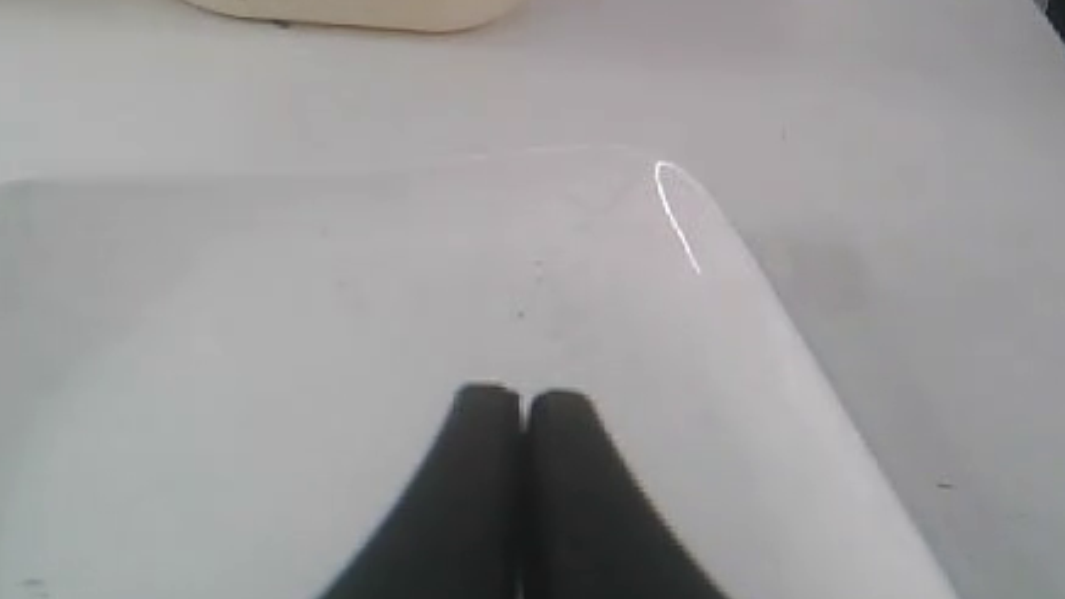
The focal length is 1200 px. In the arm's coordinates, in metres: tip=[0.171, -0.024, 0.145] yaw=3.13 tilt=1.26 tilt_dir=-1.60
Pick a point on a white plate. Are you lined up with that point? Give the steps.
White plate: pixel (235, 395)
Where the gripper would land if lowered vertically: below the picture
Offset right in the picture ≈ -0.068 m
Offset up in the picture ≈ 0.149 m
Picture right, in the arm's axes = (cos(yaw), sin(yaw)) = (cos(3.13), sin(3.13)) = (-1.000, 0.012)
Picture up, in the arm's axes = (-sin(yaw), cos(yaw)) = (-0.012, -1.000)
Move = offset right × picture right + offset up × picture up = -0.068 × (-1.000, 0.012) + 0.149 × (-0.012, -1.000) = (0.066, -0.150) m
Goal = tip + move = (0.171, -0.024) + (0.066, -0.150) = (0.237, -0.174) m
Distance to move = √(0.066² + (-0.150)²) = 0.164 m
Lined up (within 0.02 m)? 0.164 ≥ 0.02, so no
